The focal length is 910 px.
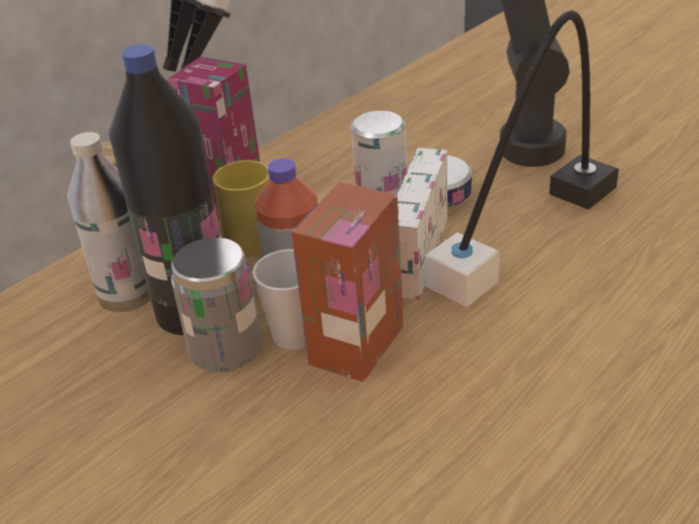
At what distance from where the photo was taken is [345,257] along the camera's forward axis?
826 millimetres

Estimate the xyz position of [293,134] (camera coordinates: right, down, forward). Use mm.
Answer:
(-83, -189, 1345)

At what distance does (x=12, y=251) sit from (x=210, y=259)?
0.665 metres

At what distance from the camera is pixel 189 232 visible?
91.8 centimetres

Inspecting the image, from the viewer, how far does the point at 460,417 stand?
868 millimetres

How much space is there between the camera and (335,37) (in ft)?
5.926

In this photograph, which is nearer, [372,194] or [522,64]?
[372,194]

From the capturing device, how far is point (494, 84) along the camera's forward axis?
143.1 cm

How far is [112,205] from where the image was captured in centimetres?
95.5

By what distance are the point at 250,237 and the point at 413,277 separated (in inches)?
8.41

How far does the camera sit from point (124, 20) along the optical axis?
1.428 metres

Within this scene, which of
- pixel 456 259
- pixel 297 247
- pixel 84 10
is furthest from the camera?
pixel 84 10

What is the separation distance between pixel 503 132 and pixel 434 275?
176 millimetres

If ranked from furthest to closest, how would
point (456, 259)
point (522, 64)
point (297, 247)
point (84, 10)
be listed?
point (84, 10) → point (522, 64) → point (456, 259) → point (297, 247)

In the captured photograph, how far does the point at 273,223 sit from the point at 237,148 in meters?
0.171

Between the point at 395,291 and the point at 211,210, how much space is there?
0.676 feet

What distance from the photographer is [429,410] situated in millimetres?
879

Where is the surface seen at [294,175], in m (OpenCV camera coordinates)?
(-0.059, -0.093, 0.981)

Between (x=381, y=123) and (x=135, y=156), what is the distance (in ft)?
1.121

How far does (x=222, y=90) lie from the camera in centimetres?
105.9

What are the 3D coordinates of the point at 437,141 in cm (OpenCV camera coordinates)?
(12.5, -17.2, 129.8)

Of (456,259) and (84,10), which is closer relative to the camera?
(456,259)
